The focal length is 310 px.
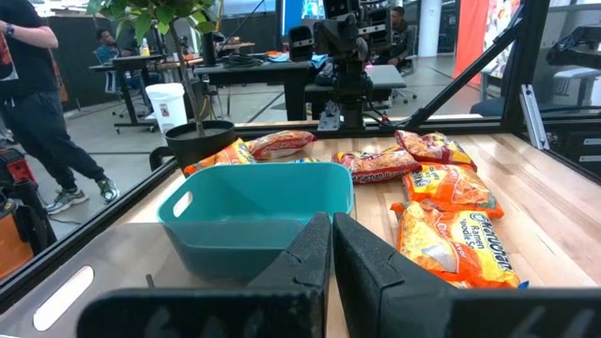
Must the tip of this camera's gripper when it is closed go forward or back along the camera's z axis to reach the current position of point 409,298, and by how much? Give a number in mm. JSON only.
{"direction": "back", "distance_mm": 63}

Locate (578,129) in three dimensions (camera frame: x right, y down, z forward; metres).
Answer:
(0.623, -0.096, 0.680)

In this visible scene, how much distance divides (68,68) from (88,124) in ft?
2.888

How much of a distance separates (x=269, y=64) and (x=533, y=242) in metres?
1.075

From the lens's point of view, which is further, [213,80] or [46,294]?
[213,80]

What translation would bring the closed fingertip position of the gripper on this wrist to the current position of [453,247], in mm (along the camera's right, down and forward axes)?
(138, 55, 189)

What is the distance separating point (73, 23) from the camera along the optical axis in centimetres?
445.4

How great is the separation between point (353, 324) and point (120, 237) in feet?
1.392

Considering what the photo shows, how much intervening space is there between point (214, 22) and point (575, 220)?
59.8 centimetres

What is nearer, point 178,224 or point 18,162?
point 178,224

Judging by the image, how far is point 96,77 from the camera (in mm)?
4832

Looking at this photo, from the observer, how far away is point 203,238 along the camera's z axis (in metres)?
0.311

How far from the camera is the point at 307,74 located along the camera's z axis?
3.858 ft

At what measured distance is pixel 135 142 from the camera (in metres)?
3.753

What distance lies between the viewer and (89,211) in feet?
7.500

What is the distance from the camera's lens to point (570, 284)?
0.984 feet

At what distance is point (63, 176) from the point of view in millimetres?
2249

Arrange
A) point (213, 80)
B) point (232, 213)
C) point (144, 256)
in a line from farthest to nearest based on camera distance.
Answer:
point (213, 80), point (232, 213), point (144, 256)

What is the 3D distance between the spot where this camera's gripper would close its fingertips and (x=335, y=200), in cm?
28.8

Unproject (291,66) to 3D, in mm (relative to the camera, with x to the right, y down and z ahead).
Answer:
(-44, -404, 1162)

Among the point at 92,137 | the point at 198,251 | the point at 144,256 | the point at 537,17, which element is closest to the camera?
the point at 198,251

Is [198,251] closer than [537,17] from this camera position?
Yes

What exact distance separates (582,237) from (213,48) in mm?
1333

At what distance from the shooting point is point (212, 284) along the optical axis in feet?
1.033

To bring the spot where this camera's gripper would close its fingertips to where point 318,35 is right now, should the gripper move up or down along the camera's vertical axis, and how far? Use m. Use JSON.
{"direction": "up", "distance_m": 0.241}

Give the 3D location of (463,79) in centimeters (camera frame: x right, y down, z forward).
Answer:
(36.7, -21.1, 69.1)

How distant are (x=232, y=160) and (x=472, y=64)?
1.896 feet
